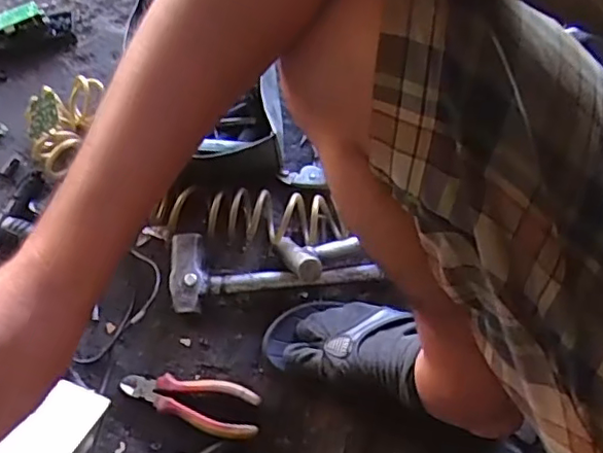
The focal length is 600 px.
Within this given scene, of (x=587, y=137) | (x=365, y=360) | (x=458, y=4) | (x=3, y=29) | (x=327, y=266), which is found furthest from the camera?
(x=3, y=29)

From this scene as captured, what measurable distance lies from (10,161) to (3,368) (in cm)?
68.9

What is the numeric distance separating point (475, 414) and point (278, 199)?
15.07 inches

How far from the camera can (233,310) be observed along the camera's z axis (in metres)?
0.783

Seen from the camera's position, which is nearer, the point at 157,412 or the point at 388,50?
the point at 388,50

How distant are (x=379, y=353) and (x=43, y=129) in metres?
0.552

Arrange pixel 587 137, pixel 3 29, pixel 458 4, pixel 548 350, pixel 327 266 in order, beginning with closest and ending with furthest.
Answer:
1. pixel 458 4
2. pixel 587 137
3. pixel 548 350
4. pixel 327 266
5. pixel 3 29

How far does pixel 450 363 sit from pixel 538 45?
1.067 ft

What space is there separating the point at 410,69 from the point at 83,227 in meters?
0.188

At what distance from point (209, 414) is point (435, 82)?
1.743ft

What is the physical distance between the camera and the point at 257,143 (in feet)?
2.637

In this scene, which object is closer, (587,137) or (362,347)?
(587,137)

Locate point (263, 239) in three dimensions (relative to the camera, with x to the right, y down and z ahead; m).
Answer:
(-0.053, 0.017, 0.825)

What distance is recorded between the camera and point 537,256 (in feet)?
1.166

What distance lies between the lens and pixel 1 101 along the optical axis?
921 mm

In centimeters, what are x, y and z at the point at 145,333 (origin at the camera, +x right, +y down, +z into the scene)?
(-20.4, 13.9, 77.3)

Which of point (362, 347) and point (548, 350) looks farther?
point (362, 347)

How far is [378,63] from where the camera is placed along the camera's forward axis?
320mm

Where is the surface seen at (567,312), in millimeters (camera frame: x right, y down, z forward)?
(156, 50, 367)

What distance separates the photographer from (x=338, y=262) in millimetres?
768

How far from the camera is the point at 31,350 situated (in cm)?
28.4

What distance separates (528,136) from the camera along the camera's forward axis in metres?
0.332

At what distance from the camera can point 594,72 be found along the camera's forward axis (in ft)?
1.169
